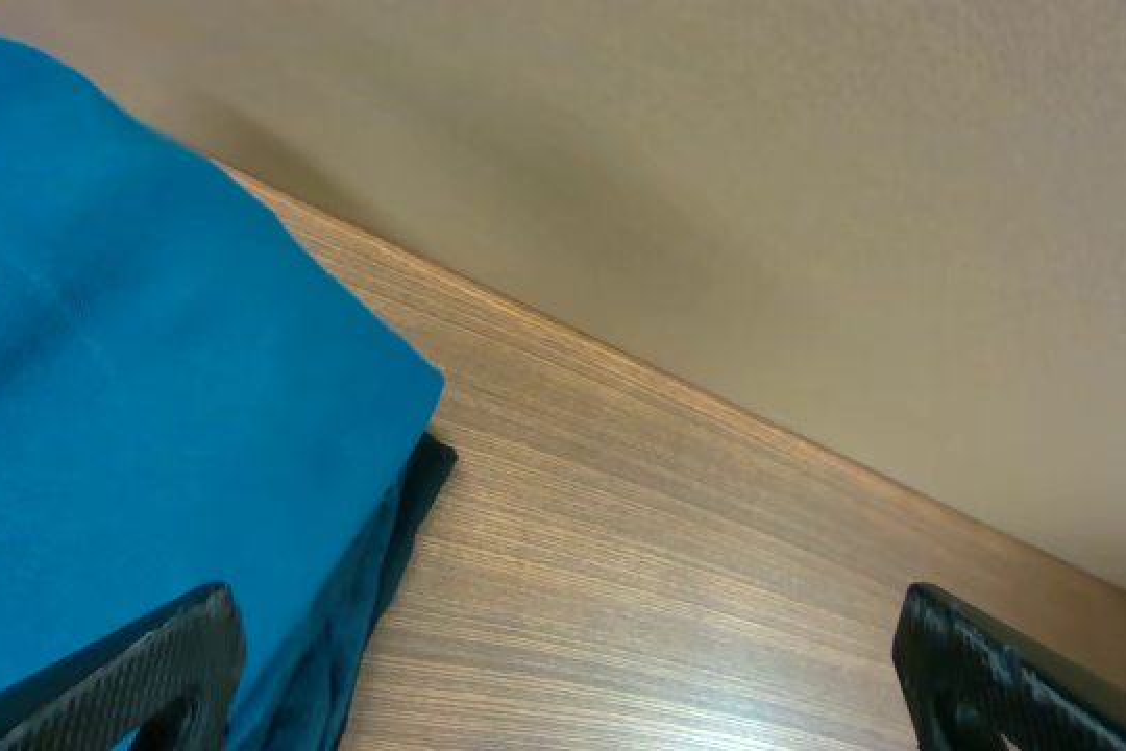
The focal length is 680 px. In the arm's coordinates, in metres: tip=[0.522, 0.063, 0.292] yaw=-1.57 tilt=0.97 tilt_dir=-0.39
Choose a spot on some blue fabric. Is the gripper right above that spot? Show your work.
Blue fabric: at (172, 405)
Spot straight below the gripper: (298, 648)
Error right in the picture: about -0.063 m
Error up in the picture: about 0.071 m
Picture right, in the arm's axes = (cos(yaw), sin(yaw)) = (cos(-1.57), sin(-1.57)) = (0.001, -1.000)
Picture up, in the arm's axes = (-sin(yaw), cos(yaw)) = (1.000, 0.001)
Move = error right * picture right + error up * picture up = -0.063 * (0.001, -1.000) + 0.071 * (1.000, 0.001) = (0.071, 0.063) m
Target = tip + move = (0.522, 0.063) + (0.071, 0.063) = (0.593, 0.126) m
Length of the move = sqrt(0.071^2 + 0.063^2) = 0.095 m
Lined up (within 0.02 m)? 0.095 >= 0.02, so no
